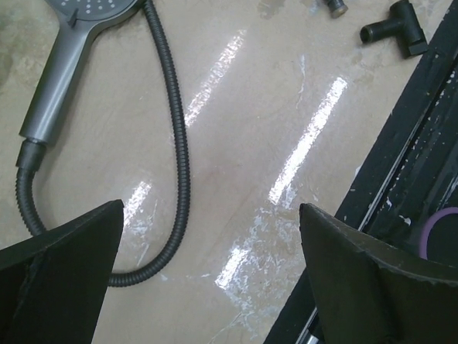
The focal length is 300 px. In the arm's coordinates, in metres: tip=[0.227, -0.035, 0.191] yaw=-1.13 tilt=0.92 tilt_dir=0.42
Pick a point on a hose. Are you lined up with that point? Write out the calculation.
Hose: pixel (32, 153)
Going straight down, the gripper lands at: (212, 195)
Gap right in the picture ≈ -0.171 m
Gap up in the picture ≈ 0.041 m
Picture right, in the arm's axes = (cos(yaw), sin(yaw)) = (cos(-1.13), sin(-1.13)) = (0.427, -0.904)
Picture up, in the arm's axes = (-sin(yaw), cos(yaw)) = (0.904, 0.427)
Move = gap right × picture right + gap up × picture up = -0.171 × (0.427, -0.904) + 0.041 × (0.904, 0.427) = (-0.036, 0.172) m
Goal = tip + move = (0.227, -0.035) + (-0.036, 0.172) = (0.191, 0.137) m
Length of the move = √((-0.036)² + 0.172²) = 0.176 m
Lined up (within 0.02 m)? 0.176 ≥ 0.02, so no
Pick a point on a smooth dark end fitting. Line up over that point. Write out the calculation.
Smooth dark end fitting: pixel (401, 25)
Going straight down, the gripper lands at: (212, 195)
Gap right in the picture ≈ 0.212 m
Gap up in the picture ≈ 0.189 m
Picture right, in the arm's axes = (cos(yaw), sin(yaw)) = (cos(-1.13), sin(-1.13)) = (0.427, -0.904)
Picture up, in the arm's axes = (-sin(yaw), cos(yaw)) = (0.904, 0.427)
Move = gap right × picture right + gap up × picture up = 0.212 × (0.427, -0.904) + 0.189 × (0.904, 0.427) = (0.261, -0.111) m
Goal = tip + move = (0.227, -0.035) + (0.261, -0.111) = (0.488, -0.146) m
Length of the move = √(0.261² + (-0.111)²) = 0.284 m
Lined up before the move (within 0.02 m)? 0.284 ≥ 0.02, so no
